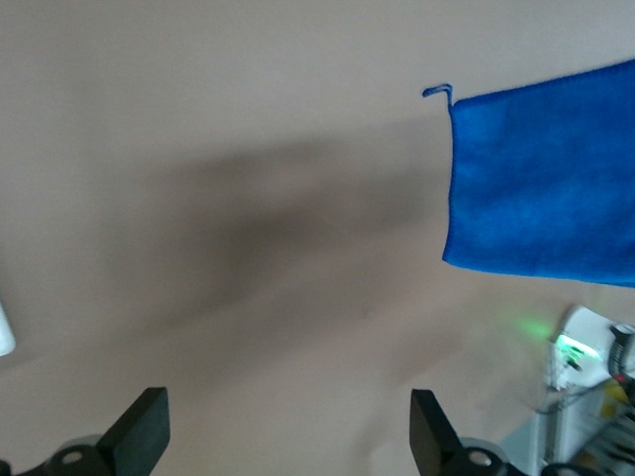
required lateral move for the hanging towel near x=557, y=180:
right
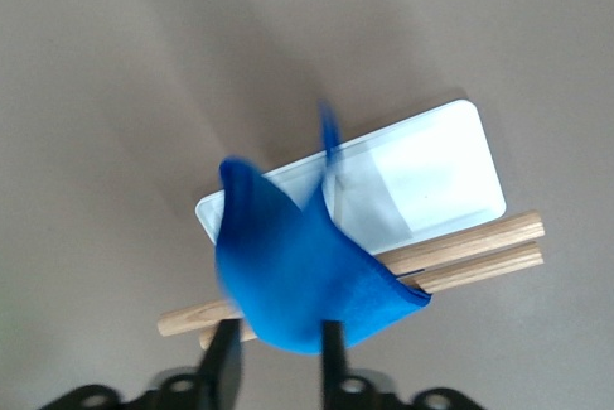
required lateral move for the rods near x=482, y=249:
right
